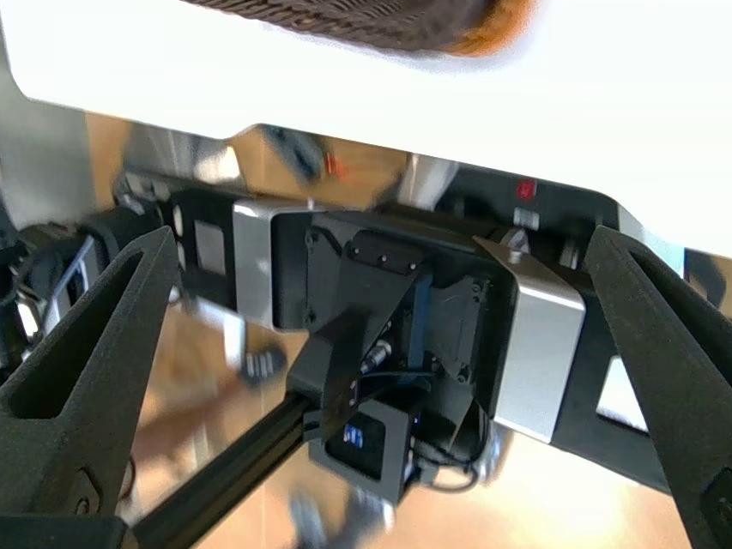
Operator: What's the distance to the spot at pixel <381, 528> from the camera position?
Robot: around 680 mm
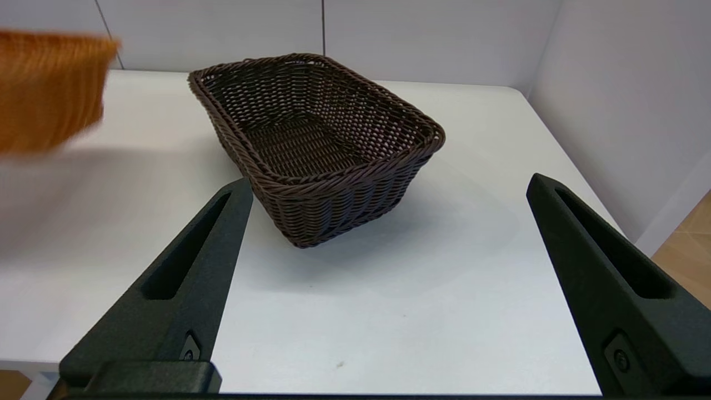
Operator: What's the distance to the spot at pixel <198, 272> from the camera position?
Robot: around 82 mm
